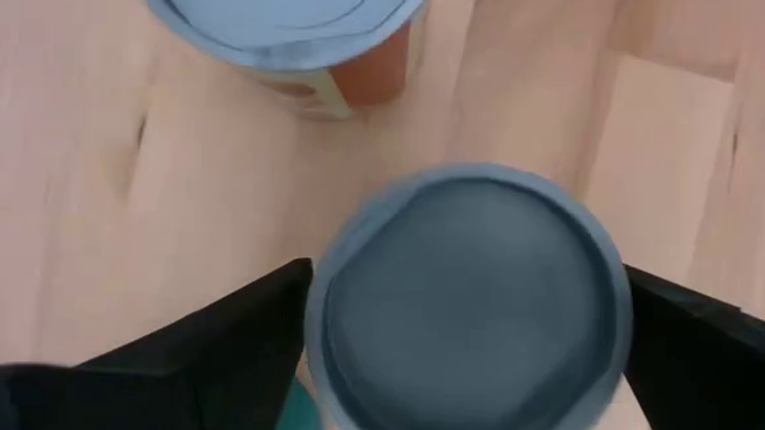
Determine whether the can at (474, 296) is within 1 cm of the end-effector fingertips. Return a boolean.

false

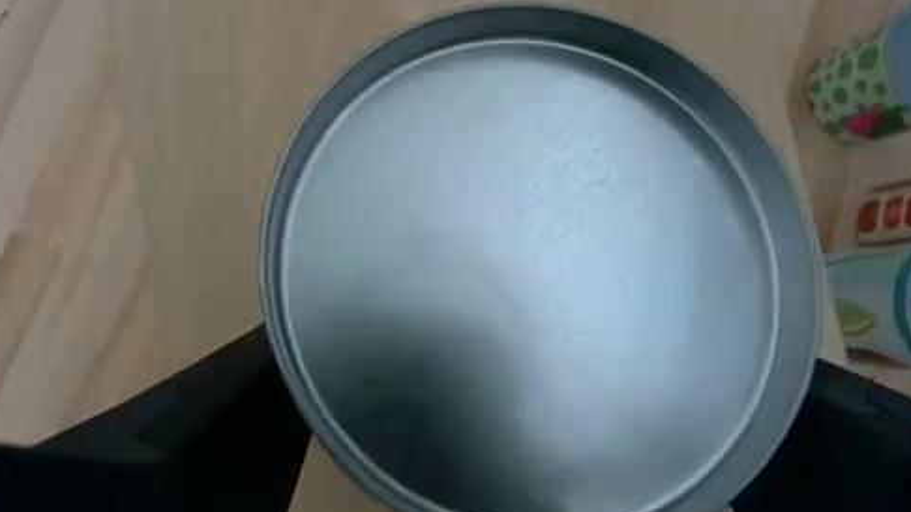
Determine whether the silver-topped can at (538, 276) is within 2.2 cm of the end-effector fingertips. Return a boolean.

false

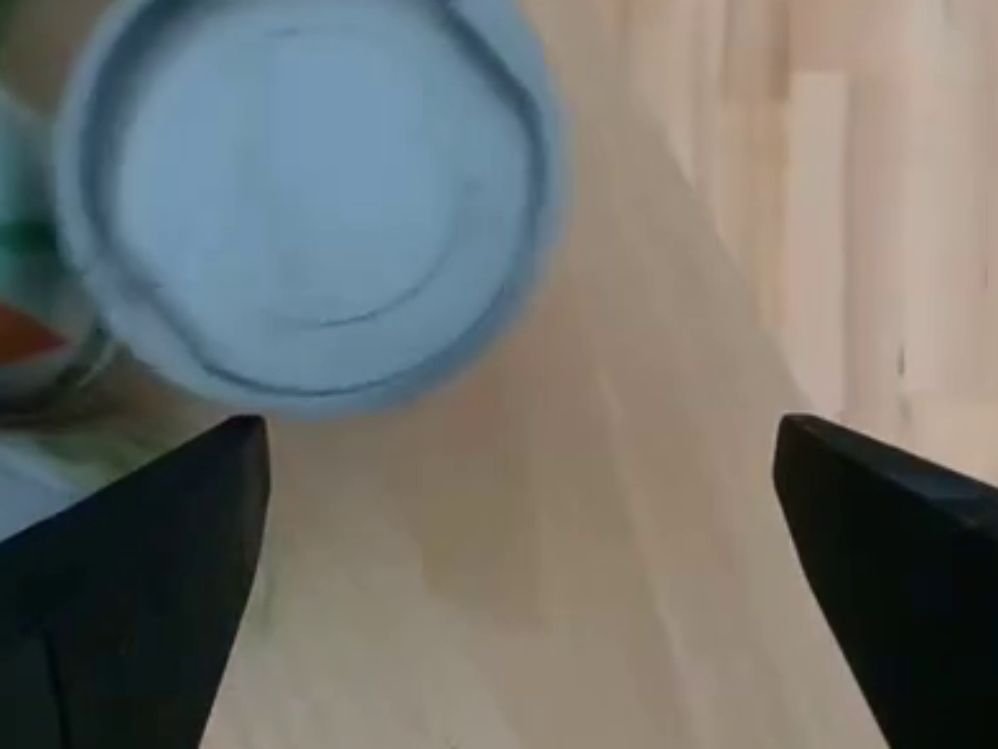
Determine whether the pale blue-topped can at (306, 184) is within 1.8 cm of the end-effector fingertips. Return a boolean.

false

